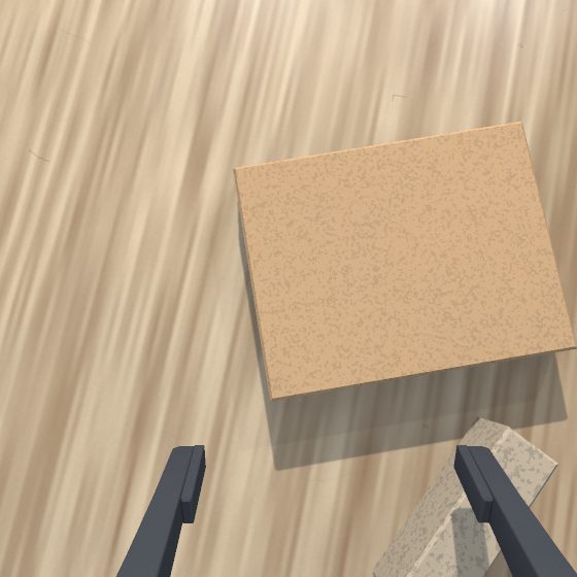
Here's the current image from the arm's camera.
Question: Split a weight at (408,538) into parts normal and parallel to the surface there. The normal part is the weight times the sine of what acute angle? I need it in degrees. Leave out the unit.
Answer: 0

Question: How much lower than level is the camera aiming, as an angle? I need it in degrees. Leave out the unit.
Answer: 82

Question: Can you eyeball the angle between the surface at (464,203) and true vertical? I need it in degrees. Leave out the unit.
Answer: 90

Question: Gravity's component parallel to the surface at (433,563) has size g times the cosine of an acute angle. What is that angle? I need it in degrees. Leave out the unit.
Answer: 90

